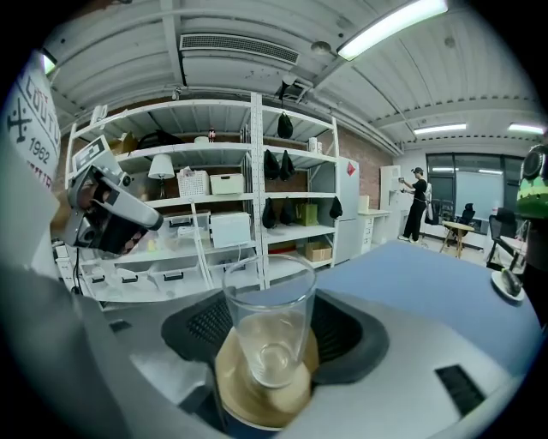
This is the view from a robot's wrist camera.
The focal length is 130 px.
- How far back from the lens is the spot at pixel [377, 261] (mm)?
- Roughly 331 mm from the viewpoint.
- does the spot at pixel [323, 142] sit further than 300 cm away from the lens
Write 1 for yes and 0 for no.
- 0
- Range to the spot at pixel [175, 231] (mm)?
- The camera is 807 mm from the spot at pixel [175, 231].
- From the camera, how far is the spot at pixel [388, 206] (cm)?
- 262.0 cm from the camera.
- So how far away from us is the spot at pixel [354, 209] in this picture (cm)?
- The camera is 162.8 cm from the spot at pixel [354, 209].
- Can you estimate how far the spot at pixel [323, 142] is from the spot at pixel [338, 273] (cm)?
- approx 237.2 cm
